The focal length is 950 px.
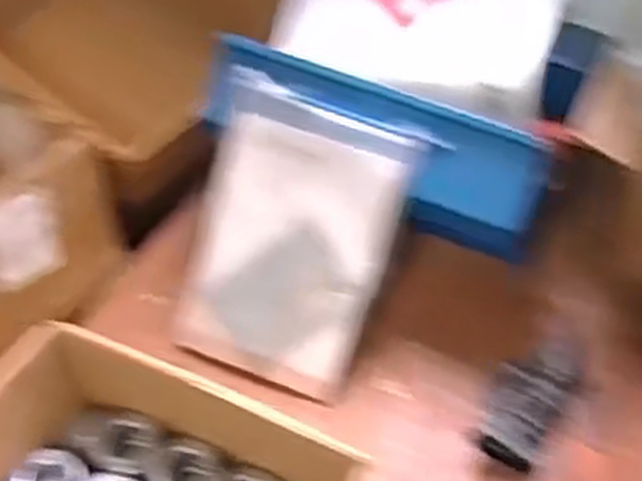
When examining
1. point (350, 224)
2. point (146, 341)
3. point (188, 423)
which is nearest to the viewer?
point (188, 423)

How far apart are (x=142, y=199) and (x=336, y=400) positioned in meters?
0.316

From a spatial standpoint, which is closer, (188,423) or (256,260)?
(188,423)

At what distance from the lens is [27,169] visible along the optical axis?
3.201ft

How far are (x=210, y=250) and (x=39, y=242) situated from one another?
16.8 centimetres

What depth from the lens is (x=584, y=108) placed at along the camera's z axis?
0.901 m

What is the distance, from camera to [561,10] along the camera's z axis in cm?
90.3

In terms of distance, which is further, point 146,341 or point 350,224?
point 146,341

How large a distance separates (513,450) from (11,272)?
0.516m

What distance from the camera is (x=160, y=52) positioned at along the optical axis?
1298 millimetres

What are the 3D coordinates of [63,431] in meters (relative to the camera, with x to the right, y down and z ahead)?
(-0.237, 0.177, 0.866)

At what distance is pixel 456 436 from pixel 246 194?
32.0cm

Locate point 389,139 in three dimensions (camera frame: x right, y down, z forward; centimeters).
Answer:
(6.5, -9.3, 91.1)

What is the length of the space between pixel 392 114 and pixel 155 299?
34.1 centimetres

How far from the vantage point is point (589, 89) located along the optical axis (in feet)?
2.952

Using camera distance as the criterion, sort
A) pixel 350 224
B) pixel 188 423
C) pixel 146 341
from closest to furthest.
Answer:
pixel 188 423, pixel 350 224, pixel 146 341

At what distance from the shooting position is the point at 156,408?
845 mm

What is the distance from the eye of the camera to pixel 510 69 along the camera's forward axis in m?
0.919

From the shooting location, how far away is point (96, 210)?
101.2 centimetres

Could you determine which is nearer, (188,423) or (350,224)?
(188,423)

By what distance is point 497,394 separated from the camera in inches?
35.11

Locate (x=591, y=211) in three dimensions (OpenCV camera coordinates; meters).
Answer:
(0.261, -0.027, 0.921)

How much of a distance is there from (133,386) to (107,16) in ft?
1.962
